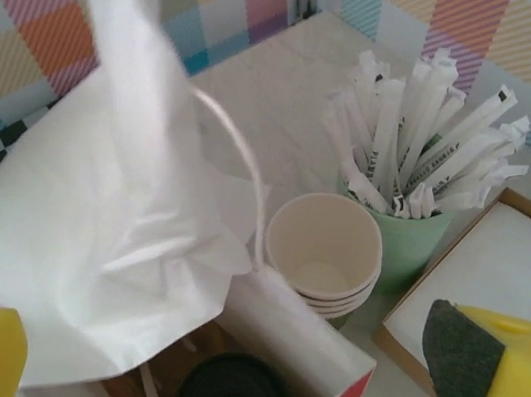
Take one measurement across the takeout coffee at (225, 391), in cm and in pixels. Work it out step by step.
Real span: about 7.8 cm
Edges: (178, 391), (286, 391)
Span in the image = 286 - 178 = 108 px
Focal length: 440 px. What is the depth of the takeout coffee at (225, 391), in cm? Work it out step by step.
Distance = focal length * real span / span in the image = 440 * 7.8 / 108 = 31.8 cm
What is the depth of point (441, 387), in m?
0.09
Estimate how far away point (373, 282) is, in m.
0.32
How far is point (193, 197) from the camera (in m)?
0.17
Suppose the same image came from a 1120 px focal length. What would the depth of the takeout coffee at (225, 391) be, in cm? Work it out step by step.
Distance = focal length * real span / span in the image = 1120 * 7.8 / 108 = 80.9 cm
